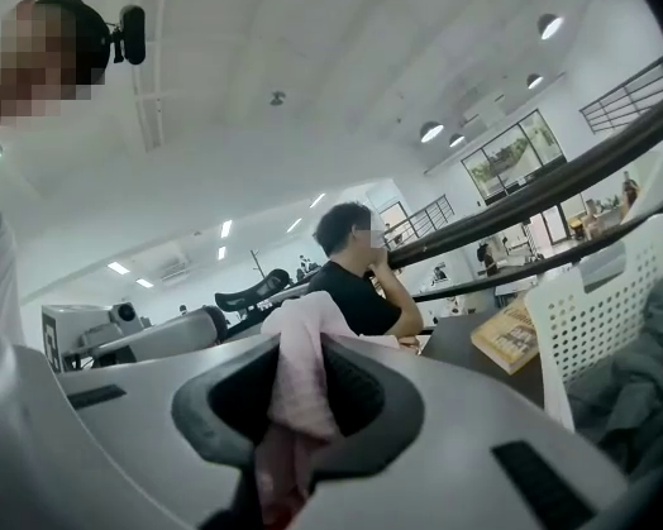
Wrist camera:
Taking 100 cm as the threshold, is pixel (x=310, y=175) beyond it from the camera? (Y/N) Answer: Y.
